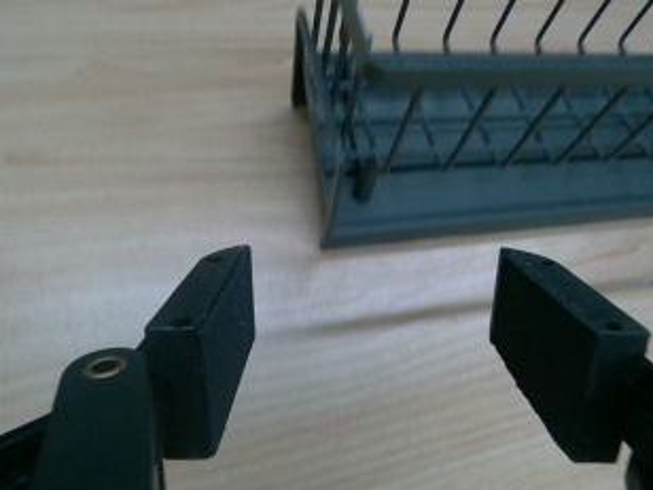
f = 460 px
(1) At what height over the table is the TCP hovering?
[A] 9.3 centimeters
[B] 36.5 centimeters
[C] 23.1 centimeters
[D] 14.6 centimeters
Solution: [A] 9.3 centimeters
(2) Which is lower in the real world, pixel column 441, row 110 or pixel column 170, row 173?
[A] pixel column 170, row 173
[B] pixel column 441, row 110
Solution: [A] pixel column 170, row 173
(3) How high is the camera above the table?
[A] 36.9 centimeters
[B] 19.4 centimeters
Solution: [B] 19.4 centimeters
